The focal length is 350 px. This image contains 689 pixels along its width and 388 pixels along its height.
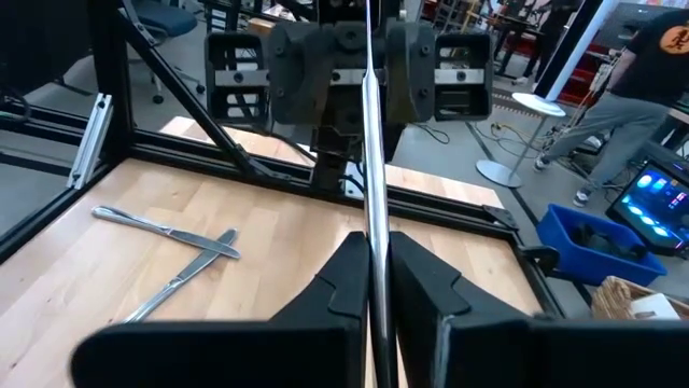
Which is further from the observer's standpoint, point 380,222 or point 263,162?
point 263,162

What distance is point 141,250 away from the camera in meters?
0.452

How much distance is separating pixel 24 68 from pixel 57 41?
325 millimetres

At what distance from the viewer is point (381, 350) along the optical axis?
83 millimetres

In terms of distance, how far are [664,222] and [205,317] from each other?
3.262 metres

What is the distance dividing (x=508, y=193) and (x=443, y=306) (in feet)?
9.724

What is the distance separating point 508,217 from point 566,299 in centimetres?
153.4

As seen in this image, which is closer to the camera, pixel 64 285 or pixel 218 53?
pixel 218 53

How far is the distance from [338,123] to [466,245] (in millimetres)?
474

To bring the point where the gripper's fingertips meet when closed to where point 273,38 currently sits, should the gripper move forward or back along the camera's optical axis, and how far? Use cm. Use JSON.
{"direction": "forward", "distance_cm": 8.8}

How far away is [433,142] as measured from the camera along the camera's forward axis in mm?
3219

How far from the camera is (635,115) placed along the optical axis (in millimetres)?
2622

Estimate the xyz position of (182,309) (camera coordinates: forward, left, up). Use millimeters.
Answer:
(398, 184, -135)

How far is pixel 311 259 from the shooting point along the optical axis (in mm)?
511

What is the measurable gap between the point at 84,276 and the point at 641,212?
3404mm

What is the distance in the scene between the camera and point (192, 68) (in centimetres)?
300.3

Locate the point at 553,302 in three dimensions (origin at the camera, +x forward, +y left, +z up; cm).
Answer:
(53.5, -32.4, -17.0)

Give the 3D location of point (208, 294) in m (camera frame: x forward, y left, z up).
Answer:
(0.423, 0.164, -0.125)

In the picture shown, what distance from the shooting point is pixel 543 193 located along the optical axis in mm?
2895

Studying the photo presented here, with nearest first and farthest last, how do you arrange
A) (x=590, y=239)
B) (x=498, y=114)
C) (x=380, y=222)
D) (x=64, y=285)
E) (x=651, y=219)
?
(x=380, y=222), (x=64, y=285), (x=590, y=239), (x=651, y=219), (x=498, y=114)

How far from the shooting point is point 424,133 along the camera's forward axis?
10.972 feet

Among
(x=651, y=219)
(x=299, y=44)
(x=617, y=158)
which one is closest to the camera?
(x=299, y=44)

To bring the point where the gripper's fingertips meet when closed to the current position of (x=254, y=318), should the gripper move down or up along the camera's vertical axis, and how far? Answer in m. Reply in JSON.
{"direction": "down", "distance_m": 0.131}

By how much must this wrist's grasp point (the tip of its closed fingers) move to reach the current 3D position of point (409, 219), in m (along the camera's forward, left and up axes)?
(0.541, -0.112, -0.033)

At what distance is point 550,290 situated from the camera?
1.835 feet

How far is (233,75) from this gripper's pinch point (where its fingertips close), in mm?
161
